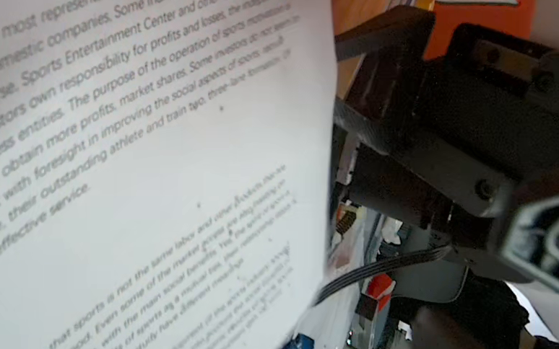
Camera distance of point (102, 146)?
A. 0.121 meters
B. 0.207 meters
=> A
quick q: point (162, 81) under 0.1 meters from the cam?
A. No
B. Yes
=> A
